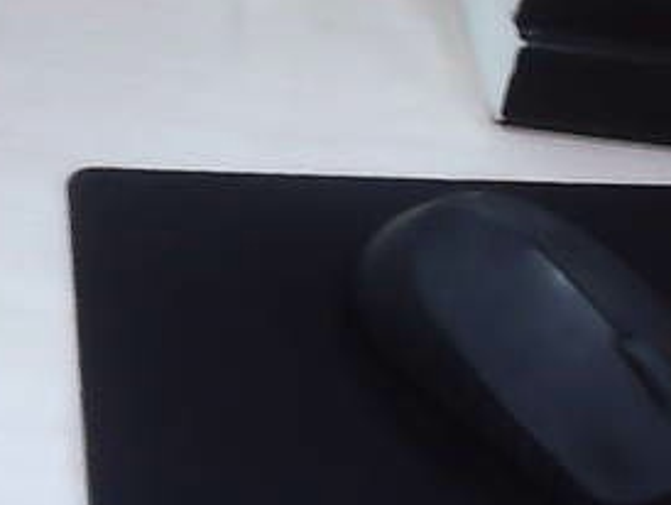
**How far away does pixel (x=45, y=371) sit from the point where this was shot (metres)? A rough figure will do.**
Close to 0.25 m.

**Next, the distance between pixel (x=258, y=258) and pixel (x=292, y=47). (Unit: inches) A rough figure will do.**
roughly 5 in

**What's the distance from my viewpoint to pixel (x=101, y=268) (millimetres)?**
277 mm, roughly.

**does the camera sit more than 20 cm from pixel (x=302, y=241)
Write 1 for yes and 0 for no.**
1

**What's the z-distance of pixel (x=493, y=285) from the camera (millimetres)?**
Roughly 248 mm from the viewpoint.

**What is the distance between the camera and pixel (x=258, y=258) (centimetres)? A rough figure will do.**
Close to 29 cm.

